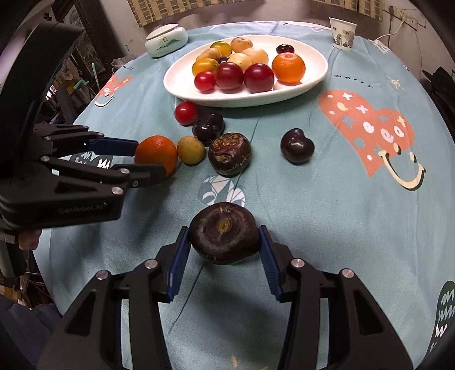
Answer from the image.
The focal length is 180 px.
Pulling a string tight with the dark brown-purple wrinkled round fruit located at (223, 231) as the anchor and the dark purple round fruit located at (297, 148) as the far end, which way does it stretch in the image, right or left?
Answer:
Right
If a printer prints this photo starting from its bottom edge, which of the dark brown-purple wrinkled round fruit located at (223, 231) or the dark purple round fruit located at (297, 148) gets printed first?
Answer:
The dark brown-purple wrinkled round fruit
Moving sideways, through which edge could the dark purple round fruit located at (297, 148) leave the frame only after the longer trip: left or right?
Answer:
Left
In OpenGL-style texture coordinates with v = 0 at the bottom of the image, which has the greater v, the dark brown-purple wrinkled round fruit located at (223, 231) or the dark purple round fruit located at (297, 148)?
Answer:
The dark purple round fruit
